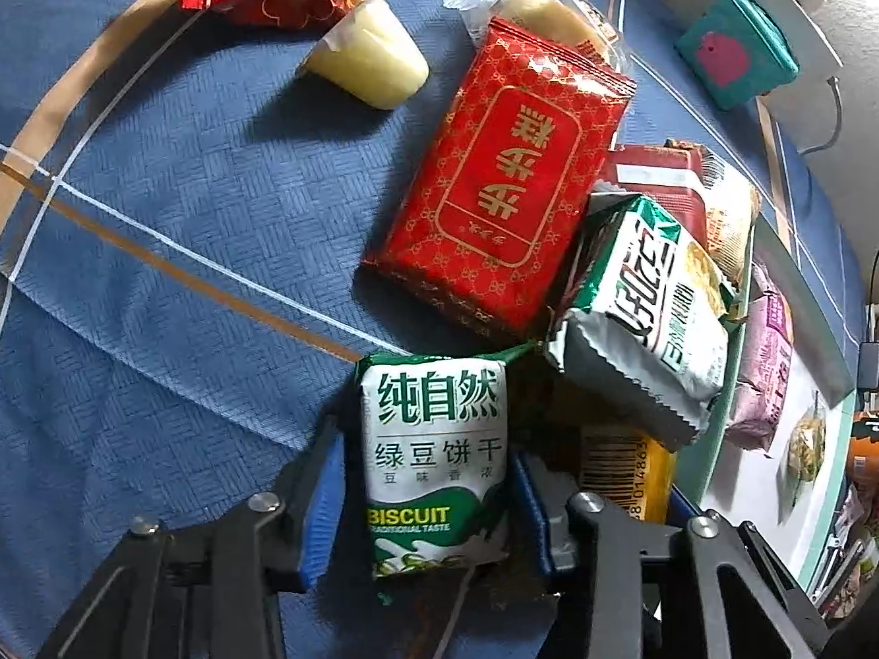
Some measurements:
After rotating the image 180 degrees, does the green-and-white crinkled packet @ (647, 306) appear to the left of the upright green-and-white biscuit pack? yes
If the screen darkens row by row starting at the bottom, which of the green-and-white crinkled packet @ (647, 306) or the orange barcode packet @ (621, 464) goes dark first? the orange barcode packet
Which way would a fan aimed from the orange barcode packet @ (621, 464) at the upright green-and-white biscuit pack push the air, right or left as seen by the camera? left
